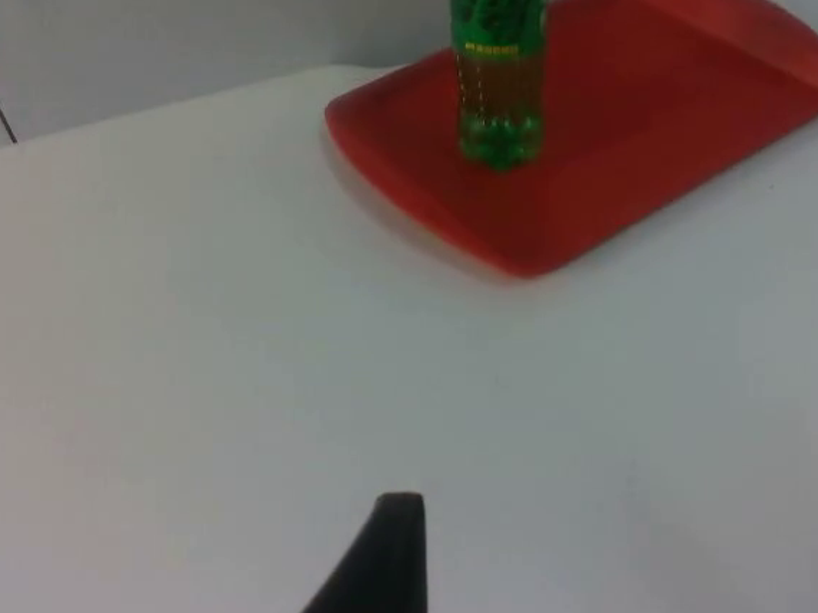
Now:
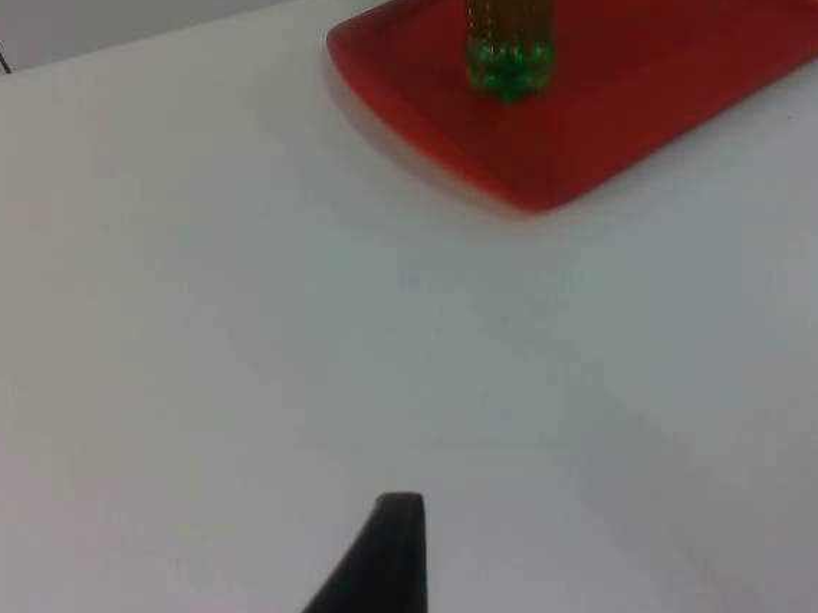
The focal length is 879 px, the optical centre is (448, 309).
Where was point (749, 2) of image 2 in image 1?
[731, 76]
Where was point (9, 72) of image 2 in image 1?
[14, 142]
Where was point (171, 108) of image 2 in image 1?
[173, 178]
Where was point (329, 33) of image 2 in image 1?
[327, 107]
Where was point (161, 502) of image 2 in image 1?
[158, 569]
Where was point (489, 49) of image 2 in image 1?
[481, 122]
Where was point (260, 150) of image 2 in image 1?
[260, 218]
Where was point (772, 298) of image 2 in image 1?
[759, 363]
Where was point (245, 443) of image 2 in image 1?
[242, 509]
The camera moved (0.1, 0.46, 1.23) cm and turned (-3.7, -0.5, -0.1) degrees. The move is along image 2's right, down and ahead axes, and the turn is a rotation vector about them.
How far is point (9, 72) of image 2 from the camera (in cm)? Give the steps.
Match in image 1: (14, 142)
Lens distortion: small
With the camera's turn undone = (14, 142) rotated by (3.7, 0.5, 0.1) degrees = (18, 82)
Shift in y = 82 - 72 = 10 px
Pixels from centre = 82 - 309 = -227 px
Depth = (focal length × move down - pixels from centre × move ahead) / shift = (879 × 0.46 - (-227) × 1.23) / 10 = (404.34 - (-279.21)) / 10 = 683.55 / 10 = 68.4 cm
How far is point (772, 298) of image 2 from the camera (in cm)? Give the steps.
Match in image 1: (759, 363)
Lens distortion: small
With the camera's turn undone = (759, 363) rotated by (3.7, 0.5, 0.1) degrees = (767, 307)
Shift in y = 307 - 298 = 9 px, too small to triangulate
Estimated depth ≈ 50.6 cm
